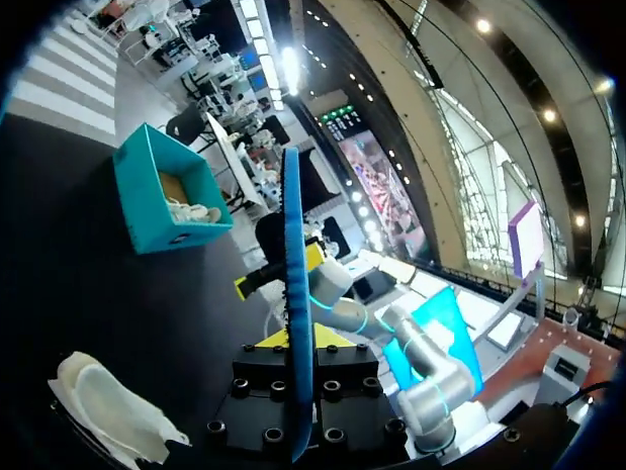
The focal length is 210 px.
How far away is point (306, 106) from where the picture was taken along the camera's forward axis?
643.5 cm

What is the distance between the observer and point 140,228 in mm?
353

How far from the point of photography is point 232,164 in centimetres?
201.4

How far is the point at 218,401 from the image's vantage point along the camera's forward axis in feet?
1.142

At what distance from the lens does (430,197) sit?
5324 mm

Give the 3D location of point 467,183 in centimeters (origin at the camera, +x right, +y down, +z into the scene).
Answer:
(389.7, -132.9, 424.8)

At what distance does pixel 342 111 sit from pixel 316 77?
169.2cm

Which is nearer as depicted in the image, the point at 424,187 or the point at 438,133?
the point at 438,133

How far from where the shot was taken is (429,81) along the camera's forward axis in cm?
373.1

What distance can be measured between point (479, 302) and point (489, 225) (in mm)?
2451

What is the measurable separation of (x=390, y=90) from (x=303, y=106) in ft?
10.165

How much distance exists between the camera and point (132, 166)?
34.8cm

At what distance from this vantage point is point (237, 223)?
100.48 inches

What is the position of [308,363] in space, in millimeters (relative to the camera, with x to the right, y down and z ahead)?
(-1, 45, 66)

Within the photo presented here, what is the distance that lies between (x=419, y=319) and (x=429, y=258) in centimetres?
581.1

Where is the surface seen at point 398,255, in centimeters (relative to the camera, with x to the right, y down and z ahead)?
(270.7, 61.9, 634.2)

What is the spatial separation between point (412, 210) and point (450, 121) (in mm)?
3111

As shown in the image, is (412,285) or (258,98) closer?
(412,285)

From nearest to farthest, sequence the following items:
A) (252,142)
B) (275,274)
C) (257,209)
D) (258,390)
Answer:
(258,390) → (275,274) → (257,209) → (252,142)

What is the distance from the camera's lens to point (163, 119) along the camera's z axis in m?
2.256

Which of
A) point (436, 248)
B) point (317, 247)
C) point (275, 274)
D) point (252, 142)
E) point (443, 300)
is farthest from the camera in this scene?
point (436, 248)

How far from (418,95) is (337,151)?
319.8 centimetres
